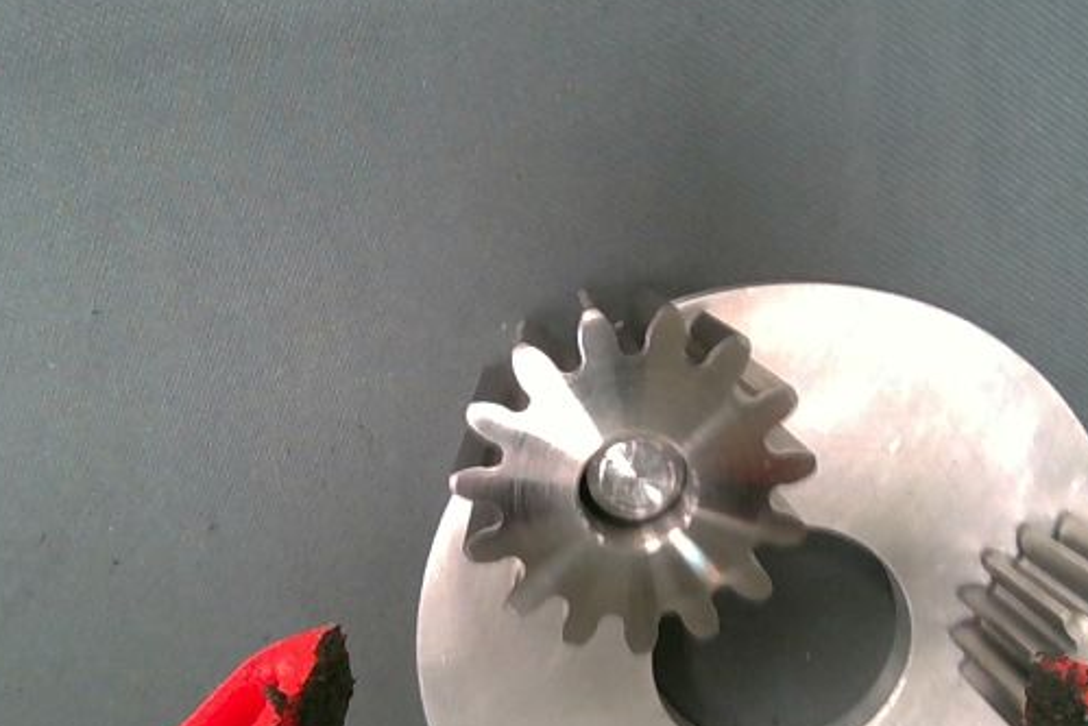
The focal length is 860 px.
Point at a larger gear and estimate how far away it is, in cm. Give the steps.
Pixel: (637, 482)
Endpoints: (608, 614), (663, 308)
Span in the image = √((663 - 608)² + (614 - 308)²) = 311 px
Physical span ≈ 4.4 cm
Depth = focal length × physical span / span in the image = 860 × 4.4 / 311 = 12.2 cm
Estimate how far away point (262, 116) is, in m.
0.135
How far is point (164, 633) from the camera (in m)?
0.158
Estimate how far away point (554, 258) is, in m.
0.146
